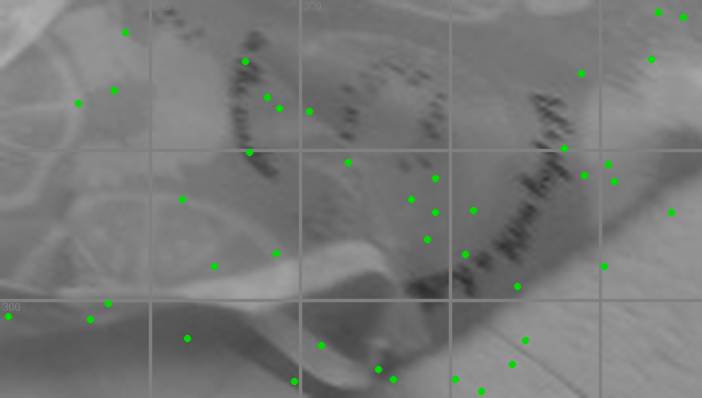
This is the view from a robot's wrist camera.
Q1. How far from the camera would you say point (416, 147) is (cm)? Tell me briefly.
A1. Roughly 16.4 cm from the viewpoint.

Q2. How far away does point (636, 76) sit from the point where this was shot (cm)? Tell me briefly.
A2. Around 17.7 cm.

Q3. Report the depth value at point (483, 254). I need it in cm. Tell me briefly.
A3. The depth is 16.2 cm.

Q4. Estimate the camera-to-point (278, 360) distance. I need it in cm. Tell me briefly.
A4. Roughly 16.2 cm.

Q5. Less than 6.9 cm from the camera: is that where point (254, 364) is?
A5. No.

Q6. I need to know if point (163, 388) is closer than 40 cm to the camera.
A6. Yes.

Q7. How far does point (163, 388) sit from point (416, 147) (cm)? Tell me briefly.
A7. Best guess: 6.5 cm.

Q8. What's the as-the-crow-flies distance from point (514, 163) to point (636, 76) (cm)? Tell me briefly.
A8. 3.5 cm

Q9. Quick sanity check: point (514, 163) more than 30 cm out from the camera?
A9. No.

